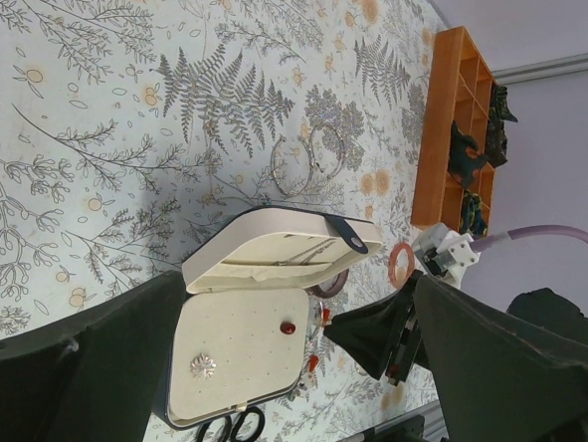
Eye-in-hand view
est. distance the surface at (267,371) to the surface at (15,287)	8.6 in
more remote of the surface at (257,395) and the surface at (380,171)	The surface at (380,171)
the surface at (544,304) distance from viewpoint	11.2 in
the surface at (569,336) camera distance	10.4 in
nearest pick (the surface at (267,371), the surface at (15,287))	The surface at (15,287)
camera-to-surface at (145,220) distance	12.2 in
real distance the surface at (569,336) to the surface at (544,304)	1.1 in
